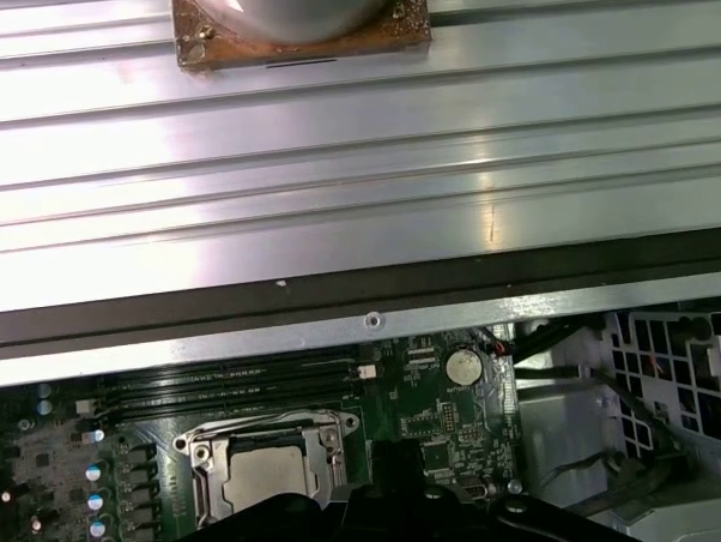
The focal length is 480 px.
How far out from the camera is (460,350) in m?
0.27

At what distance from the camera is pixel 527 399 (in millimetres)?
286

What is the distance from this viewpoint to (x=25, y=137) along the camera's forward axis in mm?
290

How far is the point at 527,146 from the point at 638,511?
0.21 metres

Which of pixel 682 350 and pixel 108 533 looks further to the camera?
pixel 108 533

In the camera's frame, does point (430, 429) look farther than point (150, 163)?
No

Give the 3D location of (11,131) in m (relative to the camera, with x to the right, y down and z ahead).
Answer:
(-0.213, -0.085, 0.290)

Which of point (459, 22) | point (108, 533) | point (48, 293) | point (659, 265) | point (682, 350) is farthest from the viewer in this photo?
point (459, 22)

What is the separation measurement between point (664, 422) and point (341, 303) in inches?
8.31

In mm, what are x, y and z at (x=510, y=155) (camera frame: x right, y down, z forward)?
(96, -74, 302)

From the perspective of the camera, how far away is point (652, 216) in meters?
0.30

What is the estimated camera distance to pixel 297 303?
120 mm

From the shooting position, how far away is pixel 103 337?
11.9cm

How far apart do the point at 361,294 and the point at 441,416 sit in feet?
0.56

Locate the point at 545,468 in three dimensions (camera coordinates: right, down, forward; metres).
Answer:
(0.111, 0.118, 0.281)

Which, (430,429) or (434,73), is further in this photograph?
(434,73)

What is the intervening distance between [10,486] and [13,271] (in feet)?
0.40

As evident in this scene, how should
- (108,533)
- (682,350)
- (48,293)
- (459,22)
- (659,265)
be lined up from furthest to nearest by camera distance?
(459,22), (48,293), (108,533), (682,350), (659,265)

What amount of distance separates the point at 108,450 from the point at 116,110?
0.20m

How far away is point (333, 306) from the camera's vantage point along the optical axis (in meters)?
0.12

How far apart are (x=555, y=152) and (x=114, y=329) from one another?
0.909ft

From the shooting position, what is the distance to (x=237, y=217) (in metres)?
0.29

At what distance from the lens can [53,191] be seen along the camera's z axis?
0.29m
